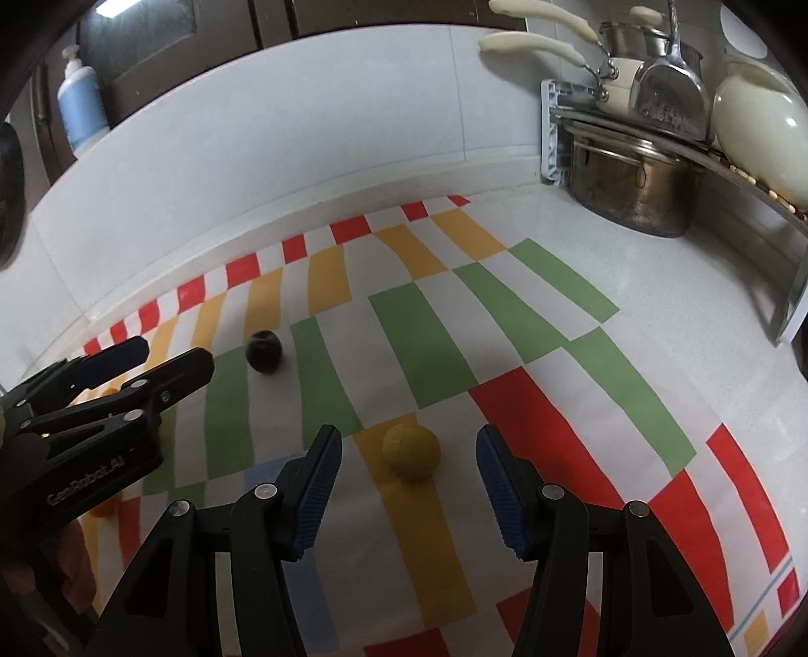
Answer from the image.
Tell me how wide the yellow fruit is.
Answer:
1.1 in
Between the steel pot and the yellow fruit, which is at greater depth?
Answer:
The steel pot
